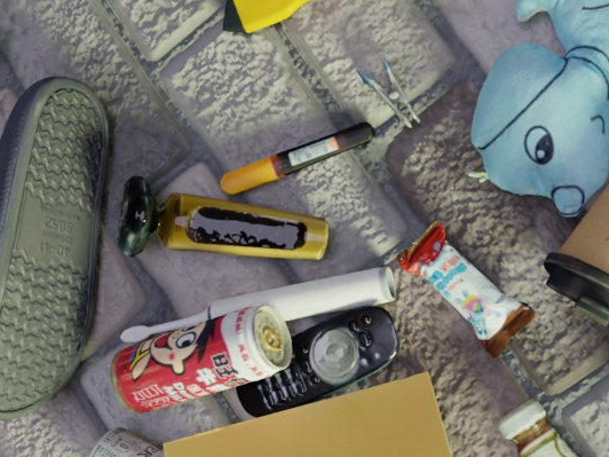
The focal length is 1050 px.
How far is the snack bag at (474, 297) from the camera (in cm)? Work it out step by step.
Edges: (417, 238), (516, 334)
Actual size across the line of sight ≈ 9.9 cm
Size in pixels = √((516 - 417)² + (334 - 238)²) = 138 px
Distance = focal length × actual size / size in pixels = 1050 × 9.9 / 138 = 75.3 cm
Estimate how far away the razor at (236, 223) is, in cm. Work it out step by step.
Edges: (121, 215), (328, 237)
Actual size across the line of sight ≈ 15.6 cm
Size in pixels = √((328 - 121)² + (237 - 215)²) = 208 px
Distance = focal length × actual size / size in pixels = 1050 × 15.6 / 208 = 78.8 cm
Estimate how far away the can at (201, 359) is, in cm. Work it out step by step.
Edges: (113, 386), (290, 334)
Actual size across the line of sight ≈ 13.8 cm
Size in pixels = √((290 - 113)² + (386 - 334)²) = 184 px
Distance = focal length × actual size / size in pixels = 1050 × 13.8 / 184 = 78.8 cm
